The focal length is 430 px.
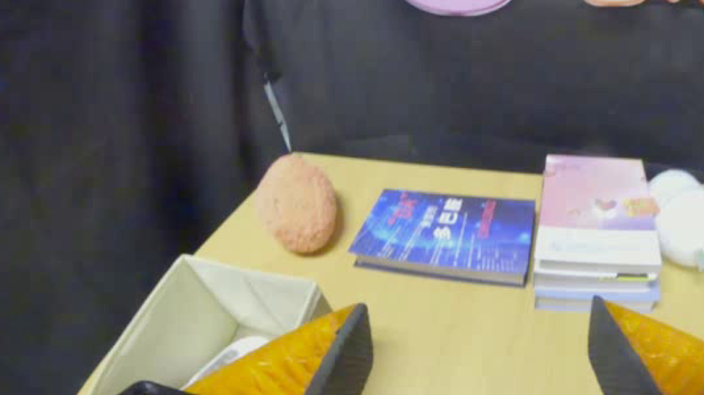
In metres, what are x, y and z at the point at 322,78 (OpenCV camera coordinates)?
(-0.080, -0.317, 0.988)

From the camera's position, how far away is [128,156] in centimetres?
79.6

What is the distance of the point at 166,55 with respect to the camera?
0.81 meters

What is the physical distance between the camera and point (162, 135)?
2.842 ft

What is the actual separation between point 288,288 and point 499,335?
0.27m

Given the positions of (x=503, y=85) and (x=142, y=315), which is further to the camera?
(x=503, y=85)

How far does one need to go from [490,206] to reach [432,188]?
15.9 cm

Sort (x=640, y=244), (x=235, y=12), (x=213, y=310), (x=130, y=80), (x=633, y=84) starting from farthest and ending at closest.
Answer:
1. (x=235, y=12)
2. (x=130, y=80)
3. (x=633, y=84)
4. (x=213, y=310)
5. (x=640, y=244)

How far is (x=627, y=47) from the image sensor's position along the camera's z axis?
2.017 ft

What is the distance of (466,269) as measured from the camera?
1.900 ft

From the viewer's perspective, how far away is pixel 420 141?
3.305ft

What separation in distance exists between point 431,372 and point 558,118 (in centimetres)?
62.0

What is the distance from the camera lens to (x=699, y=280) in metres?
0.46

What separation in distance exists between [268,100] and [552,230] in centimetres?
79.7

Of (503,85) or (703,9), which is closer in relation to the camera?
(703,9)

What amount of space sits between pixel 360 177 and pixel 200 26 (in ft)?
1.71

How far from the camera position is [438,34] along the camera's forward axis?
80.7 cm

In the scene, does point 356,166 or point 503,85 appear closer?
point 503,85

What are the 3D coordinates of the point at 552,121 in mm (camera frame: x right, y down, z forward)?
(404, -177, 797)

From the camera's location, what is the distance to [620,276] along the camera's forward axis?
0.45 m

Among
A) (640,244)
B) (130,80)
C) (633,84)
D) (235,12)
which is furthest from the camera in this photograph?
(235,12)

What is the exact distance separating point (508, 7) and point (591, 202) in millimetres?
451

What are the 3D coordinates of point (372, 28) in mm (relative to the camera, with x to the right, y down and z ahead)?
(27, -413, 865)
